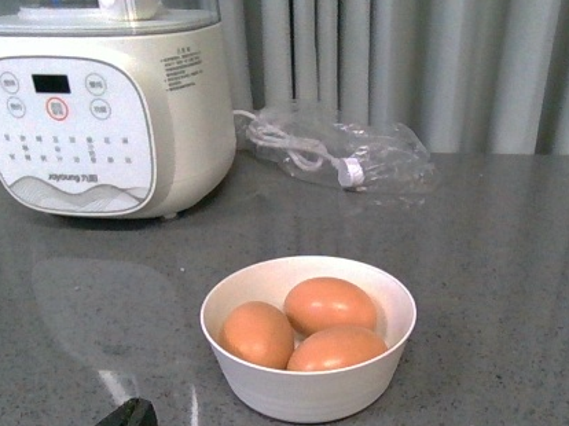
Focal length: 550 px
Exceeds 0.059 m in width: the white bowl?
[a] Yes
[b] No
[a] Yes
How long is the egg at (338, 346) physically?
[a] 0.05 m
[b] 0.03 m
[a] 0.05 m
